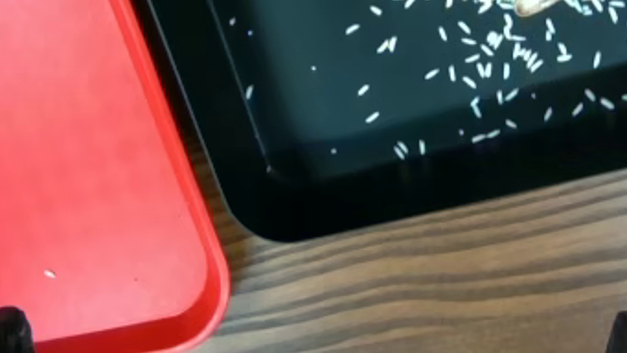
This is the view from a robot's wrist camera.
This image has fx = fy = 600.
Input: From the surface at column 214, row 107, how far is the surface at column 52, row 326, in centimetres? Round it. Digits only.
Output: 17
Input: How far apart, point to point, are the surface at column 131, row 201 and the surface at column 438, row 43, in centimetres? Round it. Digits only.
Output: 17
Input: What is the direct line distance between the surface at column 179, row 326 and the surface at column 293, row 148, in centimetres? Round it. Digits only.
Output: 12
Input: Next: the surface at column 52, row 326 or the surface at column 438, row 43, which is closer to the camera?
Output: surface at column 438, row 43
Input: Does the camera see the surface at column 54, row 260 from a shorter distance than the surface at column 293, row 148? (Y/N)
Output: N
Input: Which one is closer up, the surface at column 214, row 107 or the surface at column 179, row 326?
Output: surface at column 214, row 107
